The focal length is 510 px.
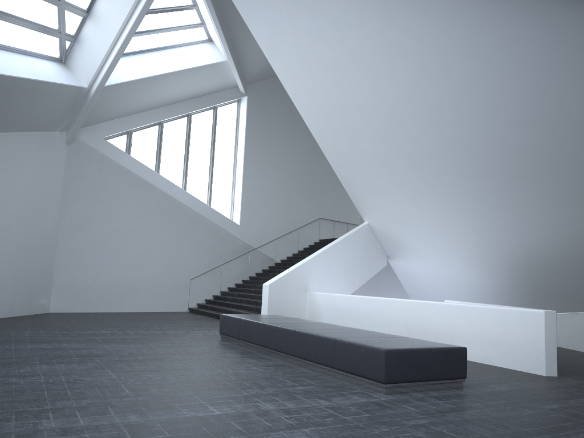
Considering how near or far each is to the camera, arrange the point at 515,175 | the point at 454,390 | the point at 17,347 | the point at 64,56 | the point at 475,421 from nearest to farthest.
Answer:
the point at 475,421 < the point at 454,390 < the point at 17,347 < the point at 515,175 < the point at 64,56

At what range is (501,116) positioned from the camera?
31.2ft

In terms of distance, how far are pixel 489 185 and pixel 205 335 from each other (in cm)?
744

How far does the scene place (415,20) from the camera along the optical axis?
364 inches

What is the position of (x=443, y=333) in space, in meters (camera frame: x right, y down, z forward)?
(3.16, 2.39, 10.57)

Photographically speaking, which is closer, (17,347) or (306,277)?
(17,347)

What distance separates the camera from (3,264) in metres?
13.8

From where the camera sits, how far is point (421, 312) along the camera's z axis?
36.7 ft

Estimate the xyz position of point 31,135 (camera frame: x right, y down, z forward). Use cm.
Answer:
(-773, -248, 1501)

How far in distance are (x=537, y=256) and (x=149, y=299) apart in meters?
13.2

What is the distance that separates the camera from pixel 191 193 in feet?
69.2

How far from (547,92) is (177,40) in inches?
548

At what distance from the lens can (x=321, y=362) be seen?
25.1 ft

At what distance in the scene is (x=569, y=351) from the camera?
1259 cm

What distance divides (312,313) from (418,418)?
32.5 feet

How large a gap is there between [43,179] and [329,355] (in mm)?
12025

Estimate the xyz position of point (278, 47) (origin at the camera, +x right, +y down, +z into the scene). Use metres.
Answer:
(-0.37, -4.67, 13.78)

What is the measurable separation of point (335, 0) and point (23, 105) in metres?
8.70

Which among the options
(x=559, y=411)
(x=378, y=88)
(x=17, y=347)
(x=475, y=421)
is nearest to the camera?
(x=475, y=421)

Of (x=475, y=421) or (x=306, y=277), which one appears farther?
(x=306, y=277)

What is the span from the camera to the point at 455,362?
7.02 m

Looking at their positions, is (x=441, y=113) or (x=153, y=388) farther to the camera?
(x=441, y=113)

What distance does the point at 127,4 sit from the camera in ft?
45.1
